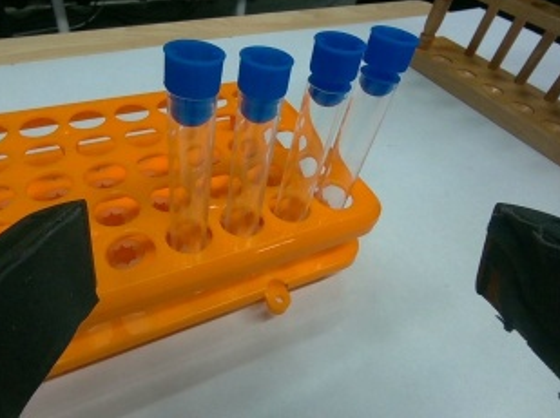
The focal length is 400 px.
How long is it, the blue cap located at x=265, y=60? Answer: 0.9in
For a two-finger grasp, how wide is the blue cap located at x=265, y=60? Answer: 0.6in
